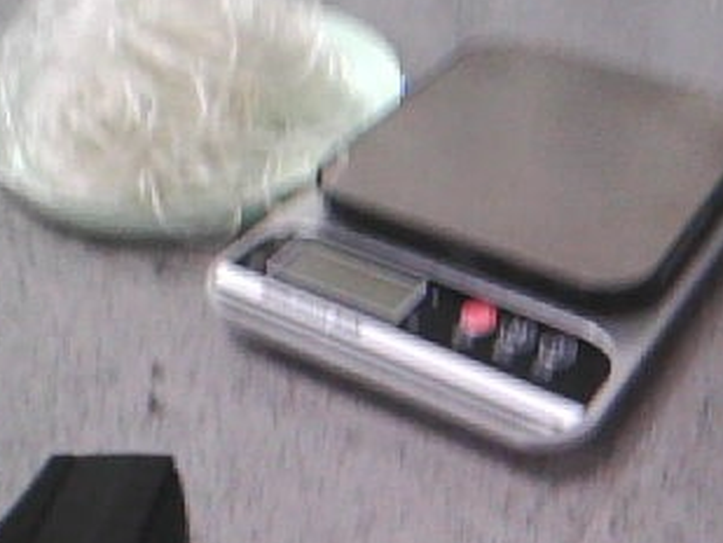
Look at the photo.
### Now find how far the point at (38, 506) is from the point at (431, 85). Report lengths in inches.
15.7 in.

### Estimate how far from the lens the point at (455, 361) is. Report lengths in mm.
368 mm.

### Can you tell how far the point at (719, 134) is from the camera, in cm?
44.2 cm.

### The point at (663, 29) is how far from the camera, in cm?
60.9 cm.

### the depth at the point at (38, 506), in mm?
102 mm.

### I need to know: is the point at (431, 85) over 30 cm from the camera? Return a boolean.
True

